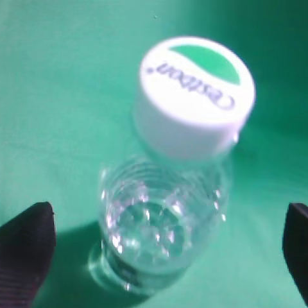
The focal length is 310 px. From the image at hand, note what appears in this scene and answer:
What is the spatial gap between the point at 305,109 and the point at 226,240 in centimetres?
17.9

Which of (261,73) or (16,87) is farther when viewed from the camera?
(261,73)

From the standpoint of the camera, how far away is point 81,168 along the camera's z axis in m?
0.273

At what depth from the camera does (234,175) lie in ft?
0.924

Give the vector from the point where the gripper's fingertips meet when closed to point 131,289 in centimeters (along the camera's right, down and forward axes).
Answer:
(-2.2, 6.7, 10.4)

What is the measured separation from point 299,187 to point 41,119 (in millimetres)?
243

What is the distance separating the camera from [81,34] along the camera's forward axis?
14.51 inches

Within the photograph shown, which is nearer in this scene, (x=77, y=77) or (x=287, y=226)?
(x=287, y=226)

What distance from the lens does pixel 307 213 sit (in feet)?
0.347

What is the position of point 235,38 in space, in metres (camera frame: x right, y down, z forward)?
(0.104, -0.147, 0.394)

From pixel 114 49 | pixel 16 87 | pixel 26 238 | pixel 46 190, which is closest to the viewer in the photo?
pixel 26 238

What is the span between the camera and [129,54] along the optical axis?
1.177ft

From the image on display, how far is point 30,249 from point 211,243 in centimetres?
17.1

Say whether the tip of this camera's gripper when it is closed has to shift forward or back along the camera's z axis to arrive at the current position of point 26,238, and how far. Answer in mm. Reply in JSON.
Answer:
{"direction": "back", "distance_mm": 21}

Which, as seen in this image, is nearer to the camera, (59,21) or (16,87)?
(16,87)

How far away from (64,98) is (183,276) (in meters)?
0.198

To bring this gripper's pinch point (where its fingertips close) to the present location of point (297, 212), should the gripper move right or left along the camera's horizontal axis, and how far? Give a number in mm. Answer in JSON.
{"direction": "right", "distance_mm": 43}

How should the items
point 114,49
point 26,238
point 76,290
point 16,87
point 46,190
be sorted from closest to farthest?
1. point 26,238
2. point 76,290
3. point 46,190
4. point 16,87
5. point 114,49

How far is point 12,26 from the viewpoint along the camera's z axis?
0.364m

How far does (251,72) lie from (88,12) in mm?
213

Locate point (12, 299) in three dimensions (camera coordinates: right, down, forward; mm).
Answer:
(-40, 42, 95)

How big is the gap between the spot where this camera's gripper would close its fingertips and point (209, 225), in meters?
0.142

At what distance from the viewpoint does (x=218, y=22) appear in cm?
40.9

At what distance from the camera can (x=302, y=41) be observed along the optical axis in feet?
1.321

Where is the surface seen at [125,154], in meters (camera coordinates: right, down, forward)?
(-0.026, 0.001, 0.285)

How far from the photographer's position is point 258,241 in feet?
0.822

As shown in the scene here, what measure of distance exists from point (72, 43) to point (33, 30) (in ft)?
0.161
